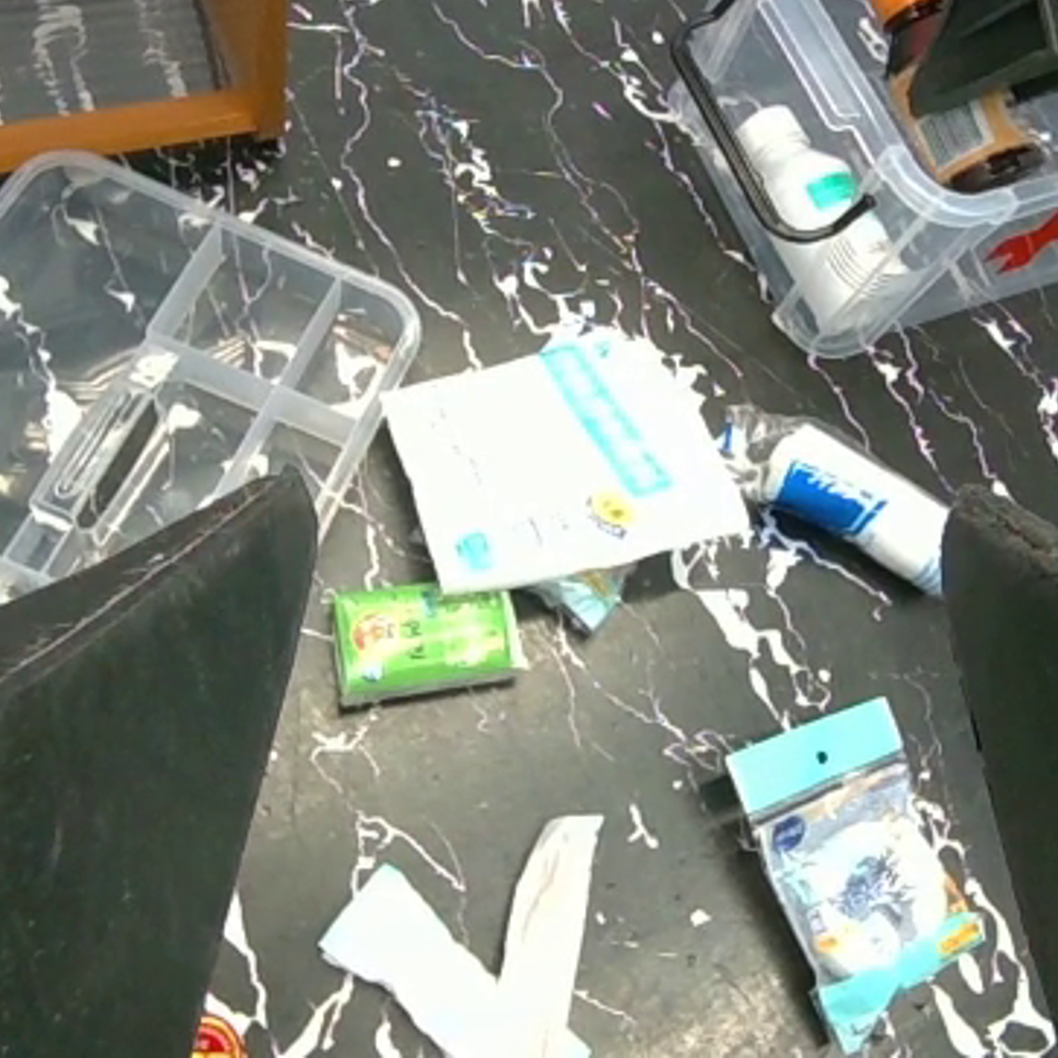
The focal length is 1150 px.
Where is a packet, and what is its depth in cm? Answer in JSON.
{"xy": [878, 913], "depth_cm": 37.5}
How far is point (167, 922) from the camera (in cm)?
10.6
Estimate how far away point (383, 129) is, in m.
0.491
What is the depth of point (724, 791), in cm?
40.1
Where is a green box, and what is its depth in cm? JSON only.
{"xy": [406, 636], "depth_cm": 37.4}
